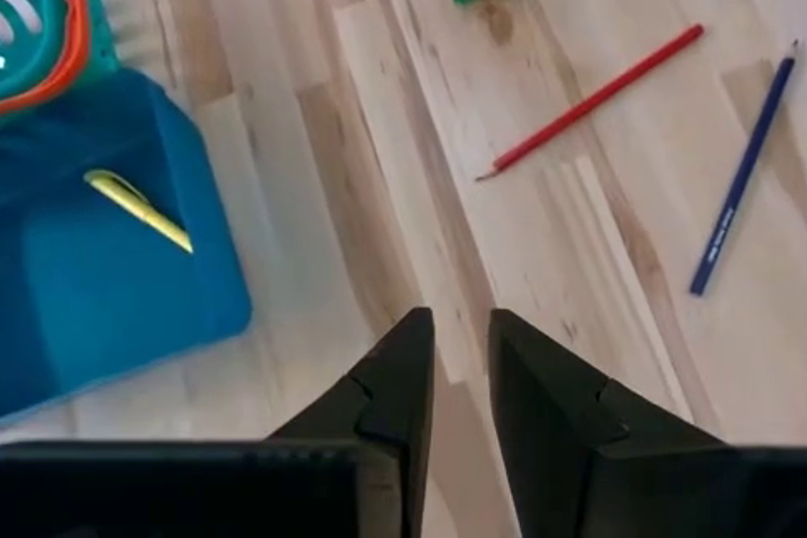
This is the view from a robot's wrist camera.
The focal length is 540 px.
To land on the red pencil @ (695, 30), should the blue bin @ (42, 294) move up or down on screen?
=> Up.
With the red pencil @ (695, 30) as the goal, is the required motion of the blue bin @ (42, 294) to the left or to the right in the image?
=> Right.
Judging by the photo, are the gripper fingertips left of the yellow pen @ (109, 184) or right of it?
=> Right.
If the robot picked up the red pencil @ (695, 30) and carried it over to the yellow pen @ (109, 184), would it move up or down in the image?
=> Down.
